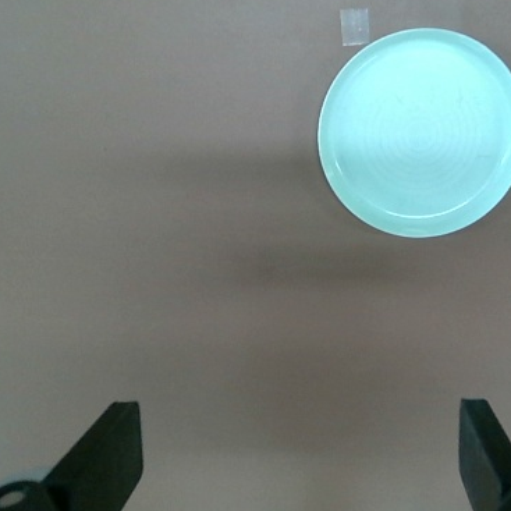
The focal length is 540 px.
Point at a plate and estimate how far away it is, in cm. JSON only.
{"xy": [423, 119], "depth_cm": 48.3}
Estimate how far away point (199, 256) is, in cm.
52.1
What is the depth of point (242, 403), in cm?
56.0
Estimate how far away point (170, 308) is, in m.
0.535
